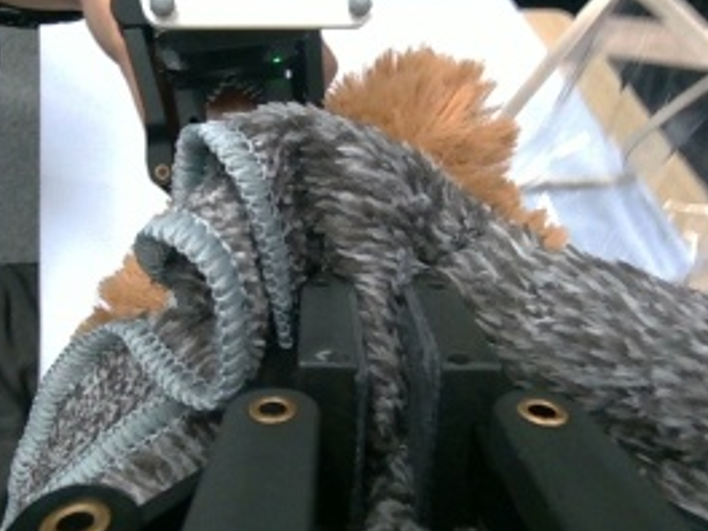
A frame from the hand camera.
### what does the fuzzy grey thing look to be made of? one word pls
Fabric

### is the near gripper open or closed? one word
Closed

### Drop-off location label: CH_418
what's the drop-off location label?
The drop-off location label is CH_418.

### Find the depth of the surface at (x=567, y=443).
2.6 in

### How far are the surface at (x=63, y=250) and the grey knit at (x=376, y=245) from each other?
13.5 in

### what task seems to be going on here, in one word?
Grasping

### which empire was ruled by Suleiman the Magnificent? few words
The Ottoman Empire

